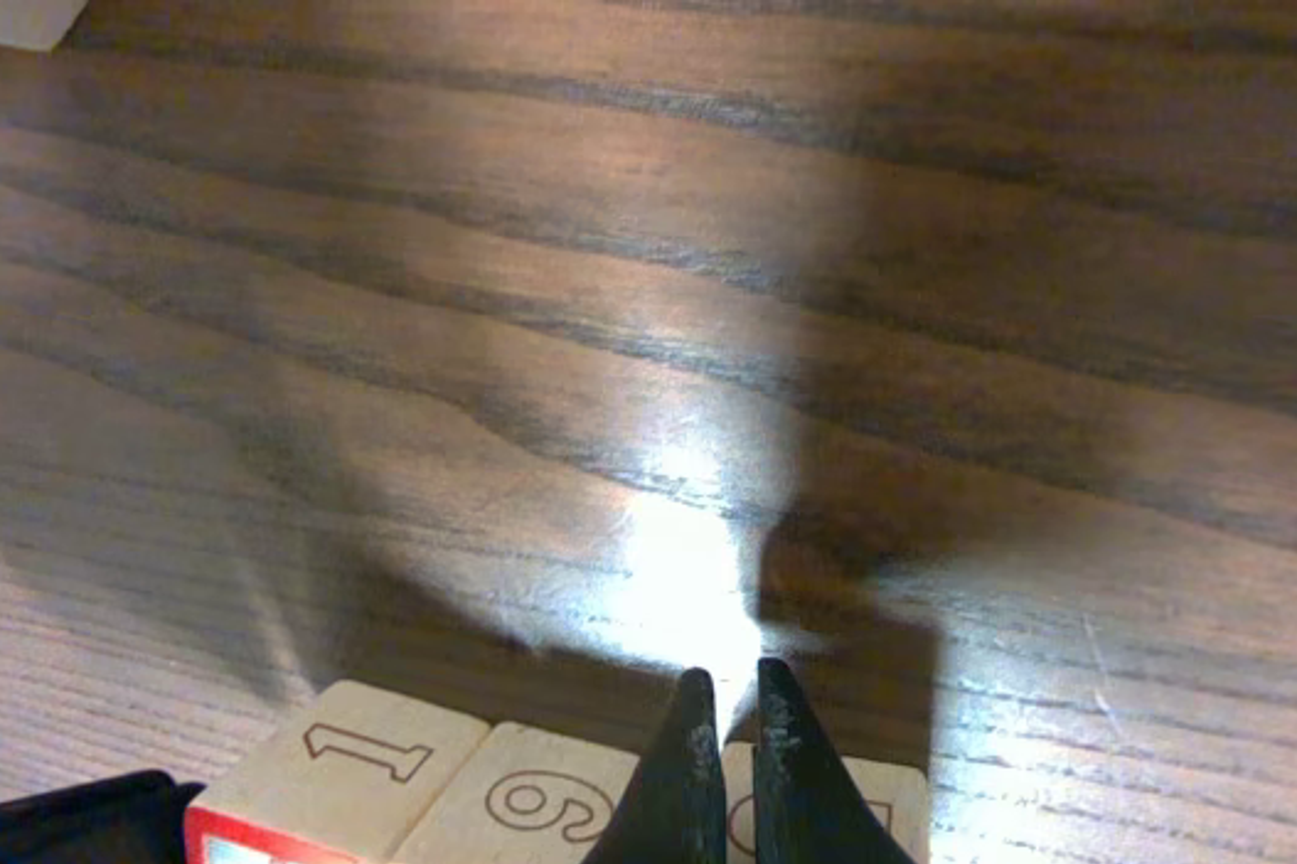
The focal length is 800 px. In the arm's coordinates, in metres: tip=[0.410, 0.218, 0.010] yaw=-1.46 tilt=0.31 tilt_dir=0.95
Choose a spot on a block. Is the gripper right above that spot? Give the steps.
Block: at (303, 820)
Spot straight below the gripper: (742, 661)
Error right in the image: about -0.053 m
Error up in the image: about -0.016 m
Image right, in the arm's axes = (cos(yaw), sin(yaw)) = (cos(-1.46), sin(-1.46)) = (0.111, -0.994)
Image up, in the arm's axes = (-sin(yaw), cos(yaw)) = (0.994, 0.111)
Move = error right * image right + error up * image up = -0.053 * (0.111, -0.994) + (-0.016) * (0.994, 0.111) = (-0.022, 0.051) m
Goal = tip + move = (0.410, 0.218) + (-0.022, 0.051) = (0.388, 0.269) m
Distance to move = sqrt((-0.022)^2 + 0.051^2) = 0.056 m
Lined up (within 0.02 m)? 0.056 >= 0.02, so no
